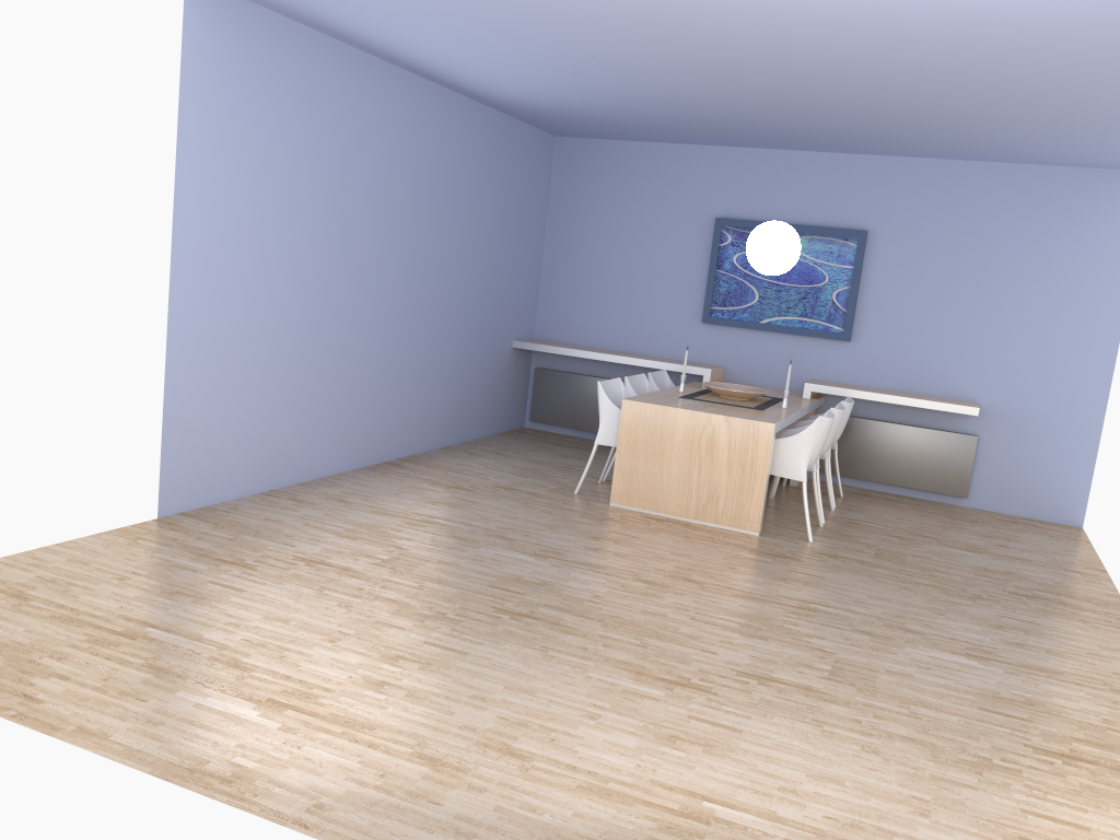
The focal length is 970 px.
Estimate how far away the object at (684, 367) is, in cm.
717.1
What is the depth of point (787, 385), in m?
6.870
